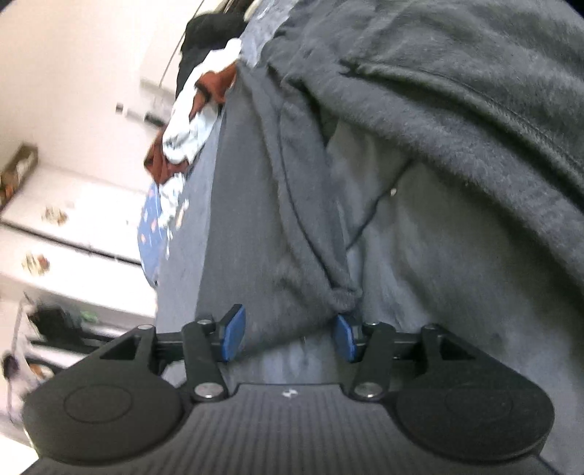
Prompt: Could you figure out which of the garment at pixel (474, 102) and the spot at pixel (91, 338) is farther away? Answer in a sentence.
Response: The farther one is the spot at pixel (91, 338).

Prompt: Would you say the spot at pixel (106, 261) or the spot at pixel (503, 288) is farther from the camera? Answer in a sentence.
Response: It's the spot at pixel (106, 261).

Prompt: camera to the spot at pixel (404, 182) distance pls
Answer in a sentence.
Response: The depth is 0.113 meters.

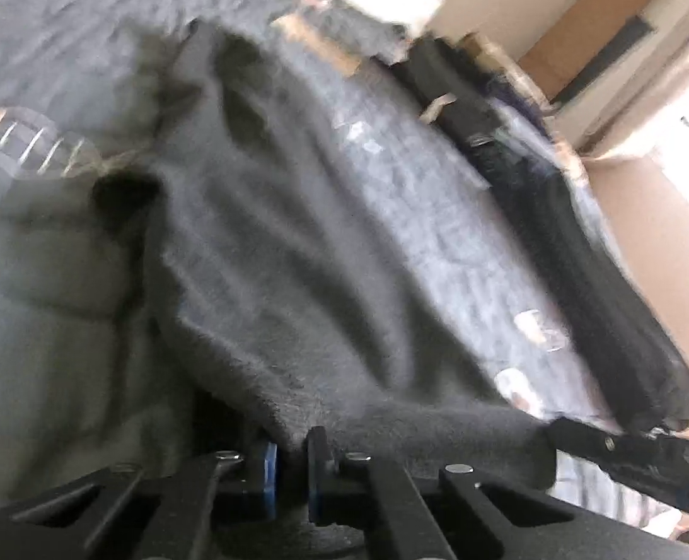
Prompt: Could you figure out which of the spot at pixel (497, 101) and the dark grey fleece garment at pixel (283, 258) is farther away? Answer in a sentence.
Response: The farther one is the spot at pixel (497, 101).

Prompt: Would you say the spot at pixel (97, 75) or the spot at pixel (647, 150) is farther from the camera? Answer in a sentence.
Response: It's the spot at pixel (647, 150).

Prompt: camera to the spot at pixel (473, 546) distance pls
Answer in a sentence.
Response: The depth is 0.071 meters.

